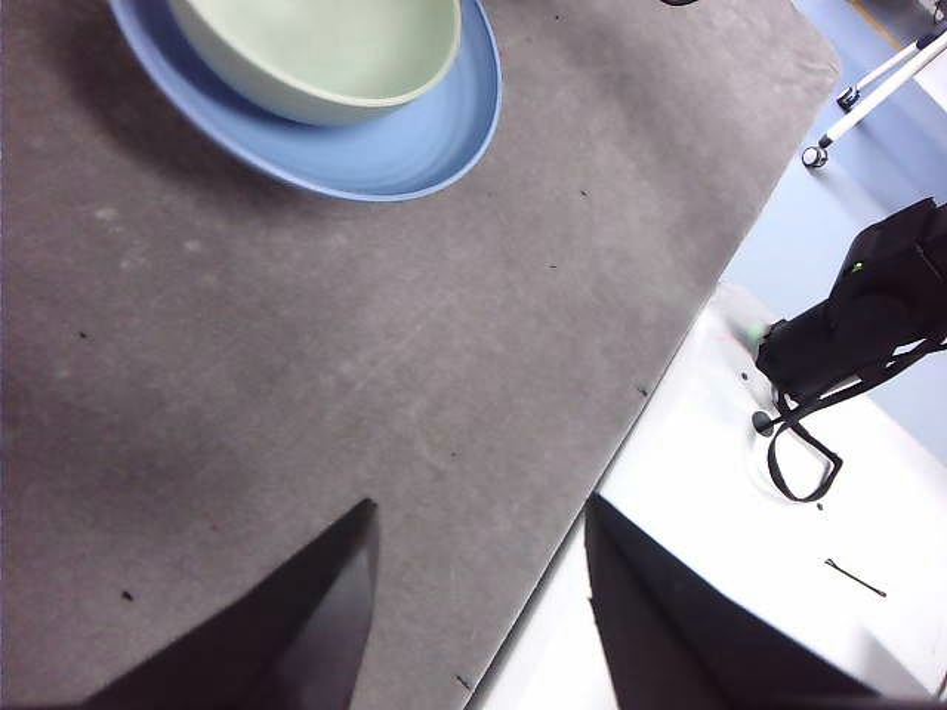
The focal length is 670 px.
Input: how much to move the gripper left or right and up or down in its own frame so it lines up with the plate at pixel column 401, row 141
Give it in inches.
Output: It's 2.0 inches to the left and 2.0 inches up.
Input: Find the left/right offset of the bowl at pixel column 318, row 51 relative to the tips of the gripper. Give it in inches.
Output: My estimate is 3.9 inches to the left.
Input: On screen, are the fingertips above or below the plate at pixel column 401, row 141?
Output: In the image, the fingertips are below the plate at pixel column 401, row 141.
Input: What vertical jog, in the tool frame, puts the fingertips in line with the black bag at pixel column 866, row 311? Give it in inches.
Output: You'd move 2.0 inches down.
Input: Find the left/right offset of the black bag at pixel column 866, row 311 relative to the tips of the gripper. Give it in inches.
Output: My estimate is 9.4 inches to the right.
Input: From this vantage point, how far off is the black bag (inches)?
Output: Maybe 16.6 inches.
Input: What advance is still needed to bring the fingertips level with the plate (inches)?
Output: Roughly 12.2 inches ahead of the tips.
